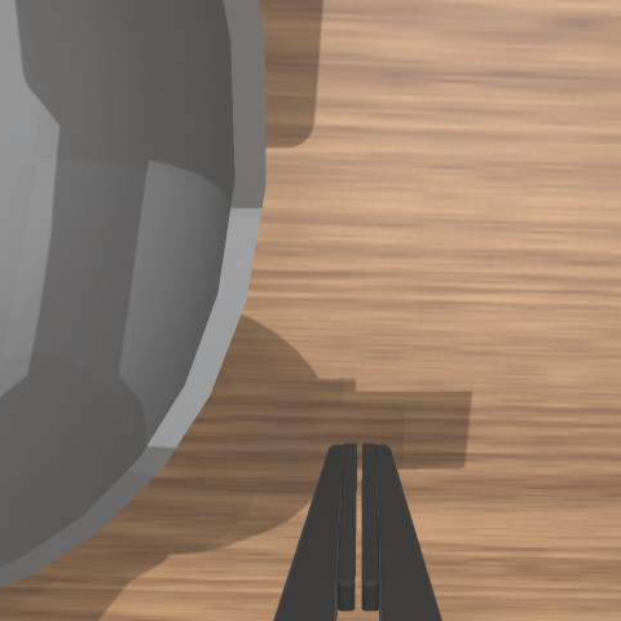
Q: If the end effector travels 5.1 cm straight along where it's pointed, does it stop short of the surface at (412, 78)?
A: no
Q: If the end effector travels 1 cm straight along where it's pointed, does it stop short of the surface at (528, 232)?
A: yes
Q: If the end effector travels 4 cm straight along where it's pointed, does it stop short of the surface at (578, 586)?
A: no
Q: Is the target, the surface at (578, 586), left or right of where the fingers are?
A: right
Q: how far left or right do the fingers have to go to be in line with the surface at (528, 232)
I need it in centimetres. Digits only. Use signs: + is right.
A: 3.3
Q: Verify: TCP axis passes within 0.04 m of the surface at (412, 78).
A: no
